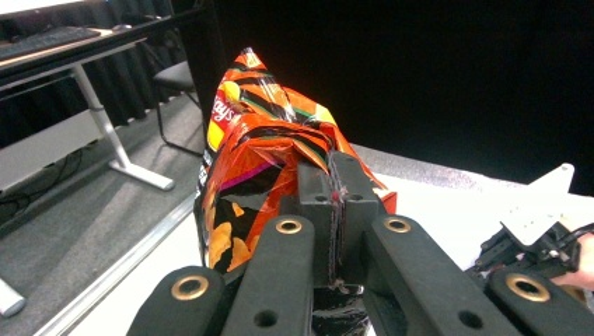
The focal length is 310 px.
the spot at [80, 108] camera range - 183.7 centimetres.
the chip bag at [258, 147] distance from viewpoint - 11.5 centimetres.
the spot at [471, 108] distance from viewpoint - 114.5 centimetres.
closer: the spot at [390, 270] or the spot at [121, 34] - The spot at [390, 270].
